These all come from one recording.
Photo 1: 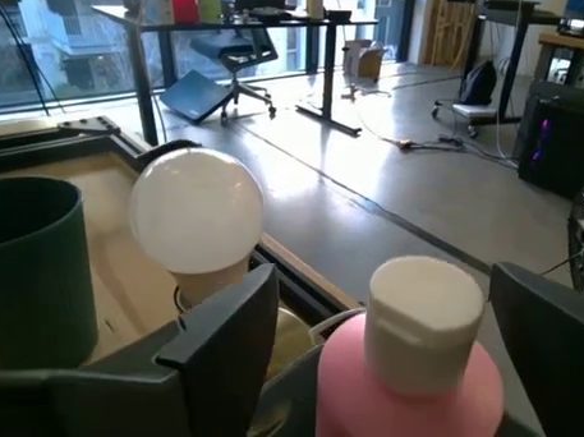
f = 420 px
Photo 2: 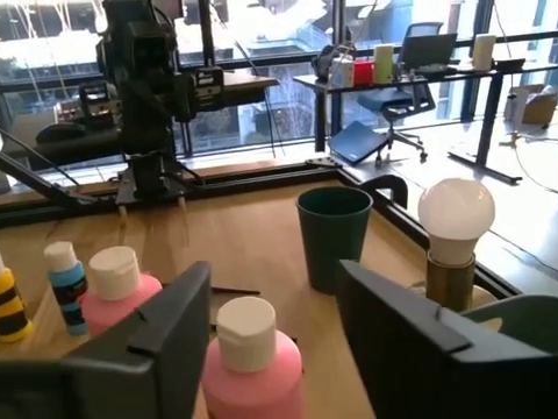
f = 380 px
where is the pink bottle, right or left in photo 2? Left.
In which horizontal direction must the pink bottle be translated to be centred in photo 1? Left.
